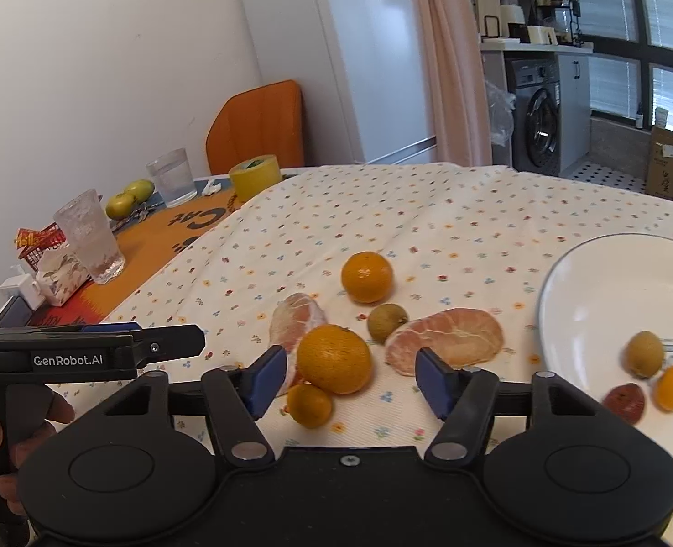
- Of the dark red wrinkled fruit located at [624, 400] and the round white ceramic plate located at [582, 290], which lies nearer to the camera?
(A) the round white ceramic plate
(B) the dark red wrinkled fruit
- (B) the dark red wrinkled fruit
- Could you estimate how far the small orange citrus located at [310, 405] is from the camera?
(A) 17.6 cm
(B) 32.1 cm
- (A) 17.6 cm
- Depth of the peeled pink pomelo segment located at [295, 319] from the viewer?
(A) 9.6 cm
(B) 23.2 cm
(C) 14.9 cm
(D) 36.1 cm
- (B) 23.2 cm
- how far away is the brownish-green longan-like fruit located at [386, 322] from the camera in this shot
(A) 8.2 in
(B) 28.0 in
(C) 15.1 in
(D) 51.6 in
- (A) 8.2 in
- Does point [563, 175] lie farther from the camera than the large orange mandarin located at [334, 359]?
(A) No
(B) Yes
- (B) Yes
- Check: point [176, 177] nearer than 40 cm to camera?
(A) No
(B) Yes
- (A) No
